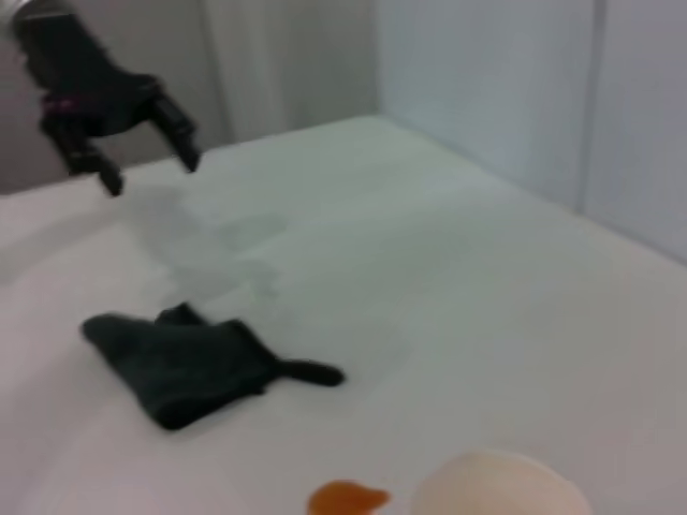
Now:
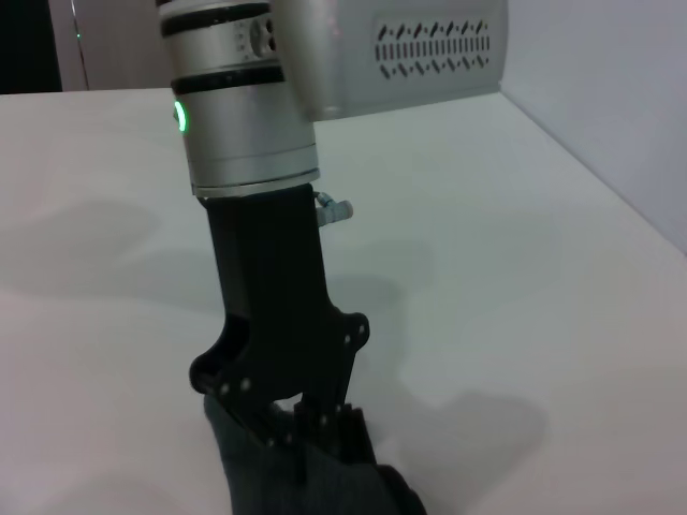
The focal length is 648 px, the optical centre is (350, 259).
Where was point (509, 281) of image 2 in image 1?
[431, 261]
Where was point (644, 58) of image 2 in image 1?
[498, 61]
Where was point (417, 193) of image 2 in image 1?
[339, 212]
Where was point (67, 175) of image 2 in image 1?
[20, 263]
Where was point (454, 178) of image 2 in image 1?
[368, 194]
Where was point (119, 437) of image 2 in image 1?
[121, 452]
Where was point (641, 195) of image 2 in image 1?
[525, 173]
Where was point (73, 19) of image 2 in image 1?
out of view
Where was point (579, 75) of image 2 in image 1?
[452, 89]
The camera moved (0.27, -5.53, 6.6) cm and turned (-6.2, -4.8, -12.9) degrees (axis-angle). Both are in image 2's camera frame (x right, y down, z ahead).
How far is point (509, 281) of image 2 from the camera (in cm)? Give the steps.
Match in image 1: (431, 261)
Lens distortion: small
With the camera's turn undone = (431, 261) rotated by (6.2, 4.8, 12.9) degrees = (492, 215)
Disparity in y = 215 - 281 = -66 px
Pixels from centre = 215 - 259 = -44 px
Depth = (focal length × move down - pixels from centre × move ahead) / disparity = (648 × (-5.53) - (-44) × 6.6) / (-66) = (-3583.44 - (-290.4)) / (-66) = -3293.04 / (-66) = 49.9 cm
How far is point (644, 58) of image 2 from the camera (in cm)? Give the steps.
Match in image 1: (498, 61)
Lens distortion: small
With the camera's turn undone = (498, 61) rotated by (6.2, 4.8, 12.9) degrees = (615, 23)
Disparity in y = 23 - 58 = -35 px
Pixels from centre = 23 - 259 = -236 px
Depth = (focal length × move down - pixels from centre × move ahead) / disparity = (648 × (-5.53) - (-236) × 6.6) / (-35) = (-3583.44 - (-1557.6)) / (-35) = -2025.84 / (-35) = 57.9 cm
